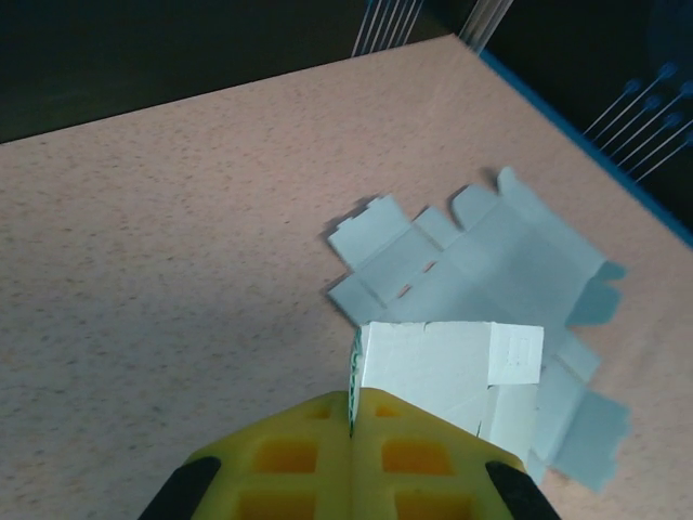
[request] what is distance of the spot at (602, 20) to the camera
[reply] 60.5 centimeters
[request] what is distance of the spot at (221, 223) to the camera
[reply] 38.0 centimeters
[request] what is distance of the spot at (224, 485) to the camera
[reply] 5.7 centimeters
[request] what is distance of the spot at (181, 224) to the camera
[reply] 36.7 centimeters
[request] what is distance of the spot at (284, 46) to the camera
[reply] 48.4 centimeters
[request] what is distance of the spot at (285, 451) to the camera
[reply] 7.1 centimeters
